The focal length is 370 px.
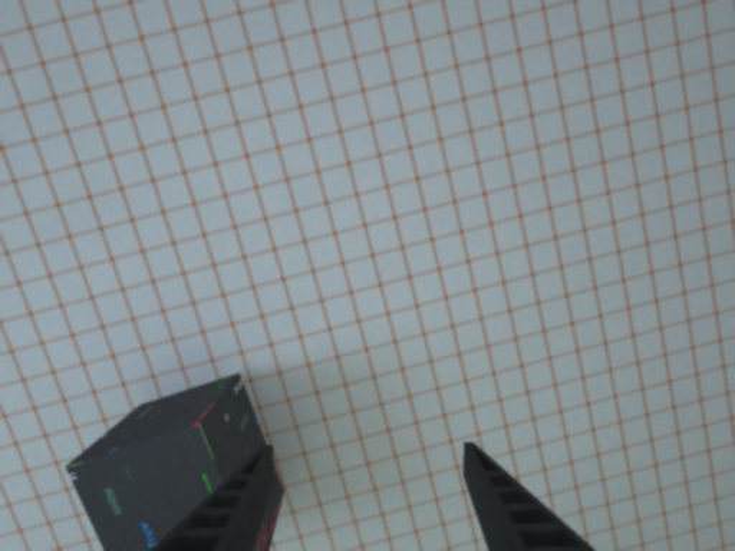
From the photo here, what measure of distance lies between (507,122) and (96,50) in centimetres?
32.1

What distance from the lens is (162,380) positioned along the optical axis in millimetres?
315

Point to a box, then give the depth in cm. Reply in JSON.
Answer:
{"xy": [170, 464], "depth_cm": 23.5}

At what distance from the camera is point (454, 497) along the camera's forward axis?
340 mm

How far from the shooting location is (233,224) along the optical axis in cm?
30.2

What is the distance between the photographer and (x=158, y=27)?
0.926 feet

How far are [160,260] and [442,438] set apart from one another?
0.931 feet

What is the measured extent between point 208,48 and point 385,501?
0.405 metres

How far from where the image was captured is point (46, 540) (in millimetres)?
327

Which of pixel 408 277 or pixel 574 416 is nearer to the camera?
pixel 408 277

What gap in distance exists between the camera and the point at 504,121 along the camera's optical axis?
0.302 m

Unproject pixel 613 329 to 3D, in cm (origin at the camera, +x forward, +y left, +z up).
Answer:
(32.8, -21.5, -4.7)

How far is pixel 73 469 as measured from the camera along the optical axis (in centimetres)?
23.2

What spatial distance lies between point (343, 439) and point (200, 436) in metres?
0.134

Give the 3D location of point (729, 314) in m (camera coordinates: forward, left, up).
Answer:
(0.331, -0.320, -0.035)

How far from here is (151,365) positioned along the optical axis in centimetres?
31.3
